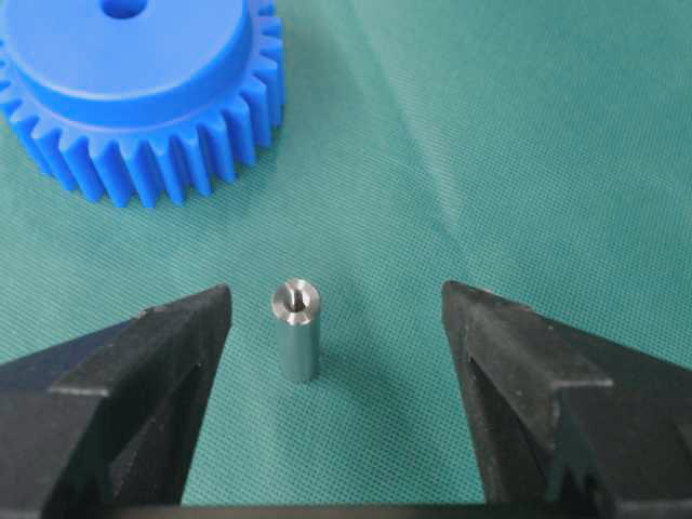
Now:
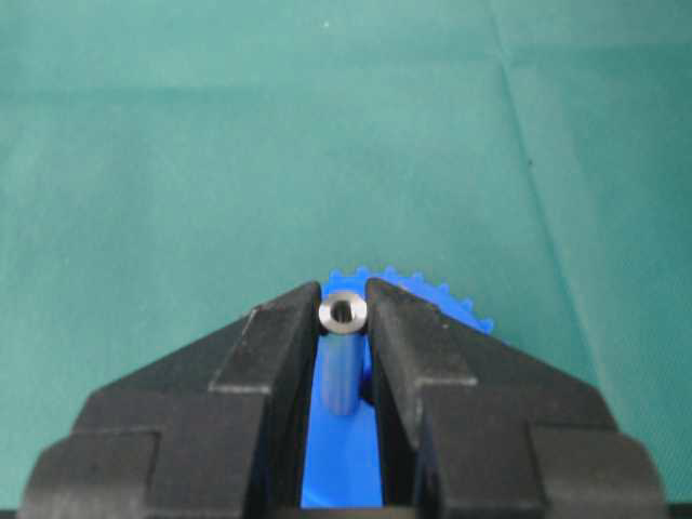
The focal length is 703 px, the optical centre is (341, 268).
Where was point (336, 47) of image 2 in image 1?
out of view
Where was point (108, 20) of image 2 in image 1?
out of view
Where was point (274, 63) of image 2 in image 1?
out of view
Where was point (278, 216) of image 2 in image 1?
out of view
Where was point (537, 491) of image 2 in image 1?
on the gripper
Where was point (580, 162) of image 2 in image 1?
out of view
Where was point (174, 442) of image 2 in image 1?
on the gripper
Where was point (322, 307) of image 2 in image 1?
moved
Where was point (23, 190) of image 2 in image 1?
out of view
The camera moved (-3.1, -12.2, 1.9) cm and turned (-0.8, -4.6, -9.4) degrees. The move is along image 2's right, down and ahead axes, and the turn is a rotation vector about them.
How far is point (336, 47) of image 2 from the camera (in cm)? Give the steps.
Match in image 1: out of view, so can't triangulate
Depth by eye ≈ 28.7 cm
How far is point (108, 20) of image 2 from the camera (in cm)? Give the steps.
Match in image 1: out of view, so can't triangulate
Depth by eye ≈ 29.3 cm
